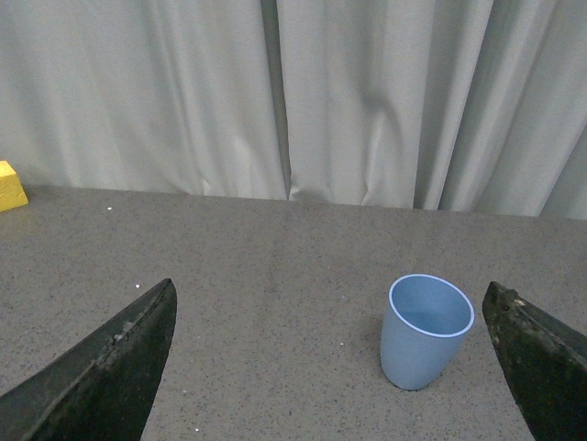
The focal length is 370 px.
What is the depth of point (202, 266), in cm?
52.1
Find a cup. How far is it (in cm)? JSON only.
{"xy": [428, 319], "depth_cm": 38.0}
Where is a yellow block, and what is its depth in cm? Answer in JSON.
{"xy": [13, 197], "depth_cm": 60.4}
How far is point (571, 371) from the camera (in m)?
0.070
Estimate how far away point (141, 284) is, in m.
0.482
